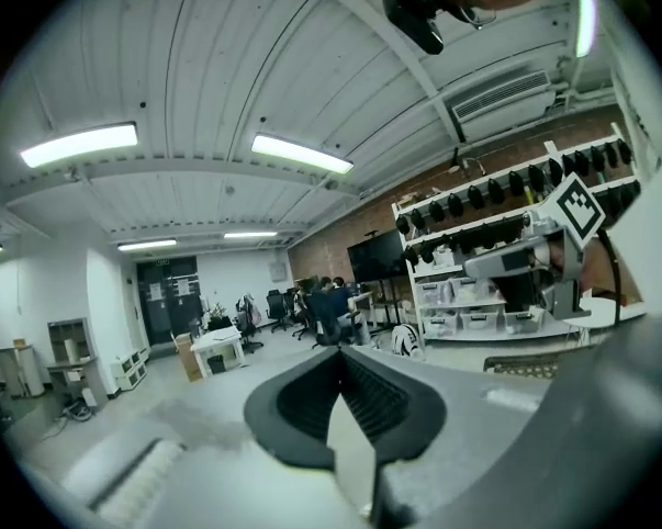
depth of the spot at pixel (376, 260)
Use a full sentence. The spot at pixel (376, 260) appears at a camera distance of 2.650 meters.
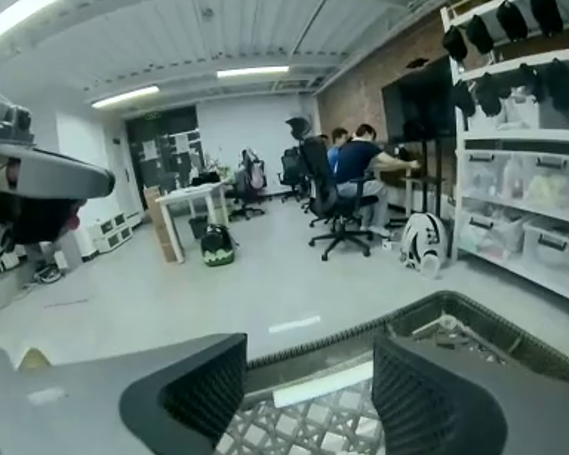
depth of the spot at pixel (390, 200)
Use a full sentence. The spot at pixel (390, 200) appears at a camera distance of 3.187 meters.
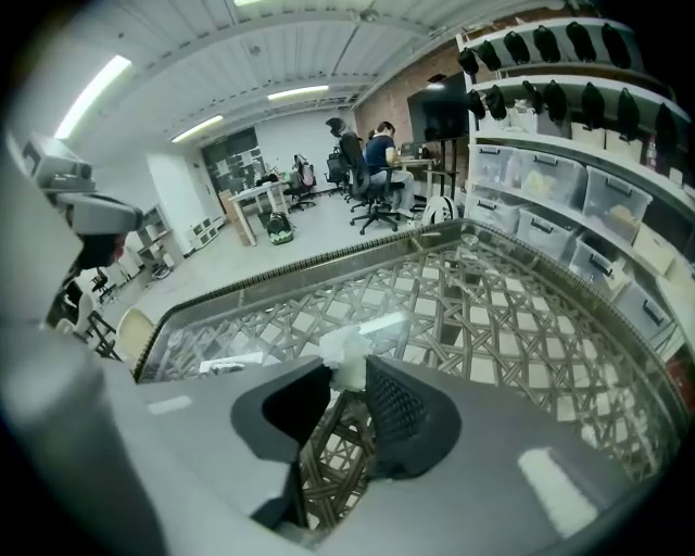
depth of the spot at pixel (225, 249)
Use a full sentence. The spot at pixel (225, 249) appears at a camera distance of 2.439 meters.
